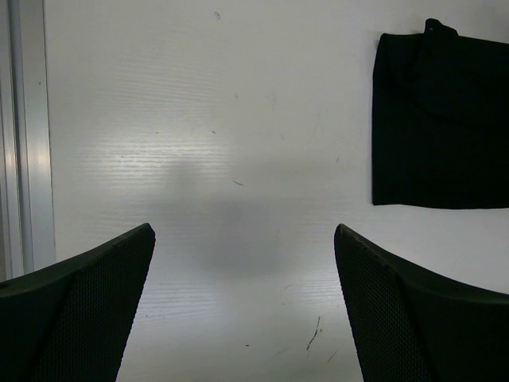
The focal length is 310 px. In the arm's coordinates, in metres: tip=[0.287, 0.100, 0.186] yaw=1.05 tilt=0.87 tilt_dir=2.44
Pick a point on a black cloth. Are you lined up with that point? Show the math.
Black cloth: pixel (441, 153)
Going straight down, the gripper lands at: (212, 204)
Gap right in the image ≈ 0.272 m
Gap up in the image ≈ 0.062 m
Image right, in the arm's axes = (cos(yaw), sin(yaw)) = (cos(1.05), sin(1.05)) = (0.498, 0.867)
Image up, in the arm's axes = (-sin(yaw), cos(yaw)) = (-0.867, 0.498)
Move = gap right × image right + gap up × image up = 0.272 × (0.498, 0.867) + 0.062 × (-0.867, 0.498) = (0.082, 0.267) m
New position = tip + move = (0.287, 0.100) + (0.082, 0.267) = (0.369, 0.367) m
Distance to move = √(0.082² + 0.267²) = 0.279 m
Lined up (within 0.02 m)? 0.279 ≥ 0.02, so no
